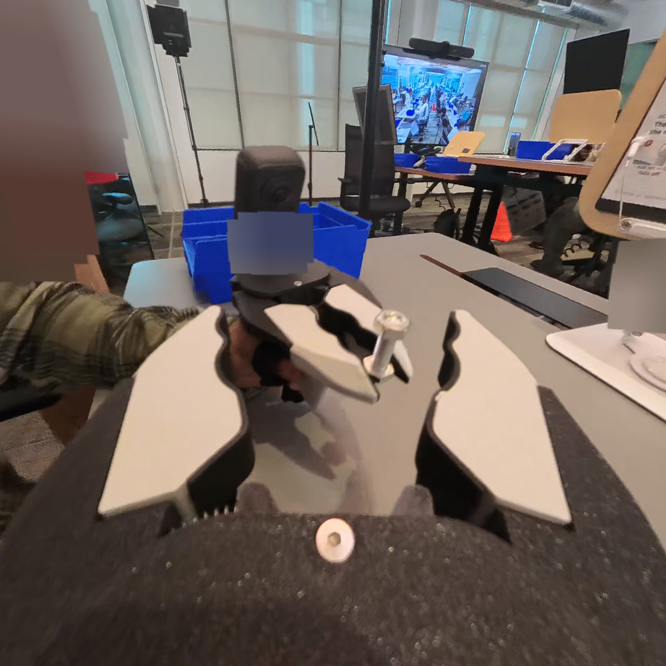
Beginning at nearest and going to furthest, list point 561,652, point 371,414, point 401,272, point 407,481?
point 561,652, point 407,481, point 371,414, point 401,272

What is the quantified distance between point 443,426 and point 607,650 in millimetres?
39

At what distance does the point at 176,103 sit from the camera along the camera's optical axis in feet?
12.256

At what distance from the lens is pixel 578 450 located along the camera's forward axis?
0.224 ft

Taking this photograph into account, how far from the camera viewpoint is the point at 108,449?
0.068 metres

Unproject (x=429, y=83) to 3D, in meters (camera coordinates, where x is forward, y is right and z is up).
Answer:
(3.763, 1.215, 3.110)

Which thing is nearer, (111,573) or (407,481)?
(111,573)

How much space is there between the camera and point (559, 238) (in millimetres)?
2278

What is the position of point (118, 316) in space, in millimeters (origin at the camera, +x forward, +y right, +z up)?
(318, -219, 17)

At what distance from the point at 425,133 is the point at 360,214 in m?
3.604

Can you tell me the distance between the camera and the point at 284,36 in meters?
3.960

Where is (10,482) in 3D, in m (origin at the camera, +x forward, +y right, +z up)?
(0.294, -0.300, -0.139)

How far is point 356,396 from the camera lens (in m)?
0.169

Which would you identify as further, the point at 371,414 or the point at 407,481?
the point at 371,414

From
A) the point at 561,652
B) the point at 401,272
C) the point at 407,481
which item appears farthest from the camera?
the point at 401,272

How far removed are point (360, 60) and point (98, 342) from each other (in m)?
5.740

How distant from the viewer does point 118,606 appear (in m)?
0.043

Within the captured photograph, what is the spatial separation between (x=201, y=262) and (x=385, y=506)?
0.373 m

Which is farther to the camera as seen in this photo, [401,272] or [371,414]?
[401,272]

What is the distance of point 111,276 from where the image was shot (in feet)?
7.012

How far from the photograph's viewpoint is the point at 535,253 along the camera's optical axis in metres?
3.164

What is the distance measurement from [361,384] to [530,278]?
0.591 m

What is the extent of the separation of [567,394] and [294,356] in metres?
0.316
